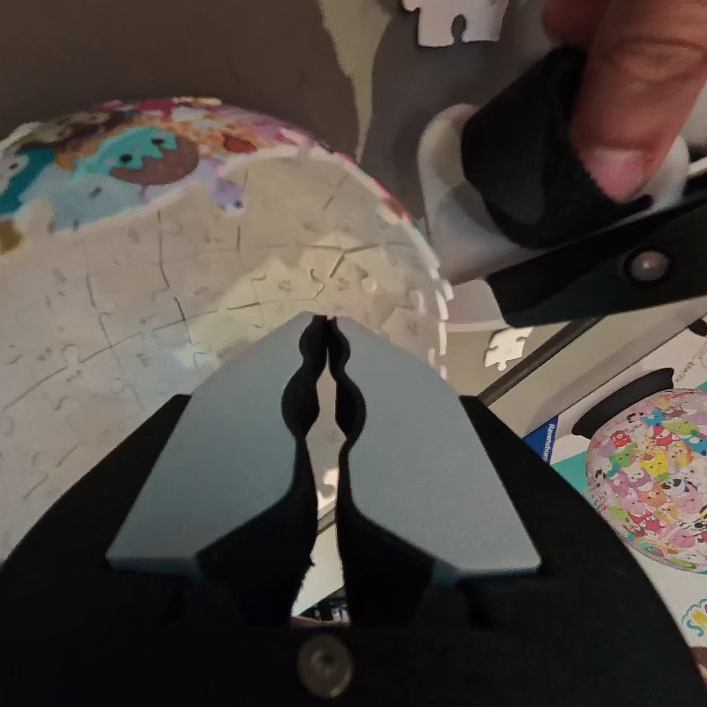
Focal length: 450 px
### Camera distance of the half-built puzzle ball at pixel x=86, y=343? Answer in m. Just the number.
0.102

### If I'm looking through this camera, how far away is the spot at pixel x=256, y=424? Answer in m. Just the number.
0.086

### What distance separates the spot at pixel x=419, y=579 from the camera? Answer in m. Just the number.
0.066

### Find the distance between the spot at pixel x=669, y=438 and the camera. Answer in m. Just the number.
0.324

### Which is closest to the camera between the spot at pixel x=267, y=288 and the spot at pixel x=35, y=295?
spot at pixel x=35, y=295

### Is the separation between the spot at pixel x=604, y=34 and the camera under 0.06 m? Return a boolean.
False

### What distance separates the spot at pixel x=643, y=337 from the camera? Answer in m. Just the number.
0.326

